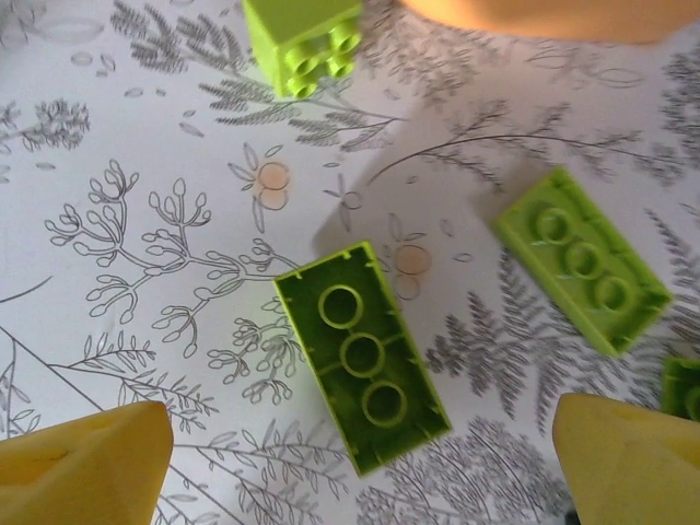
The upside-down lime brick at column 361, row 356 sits 13.2 cm from the camera.
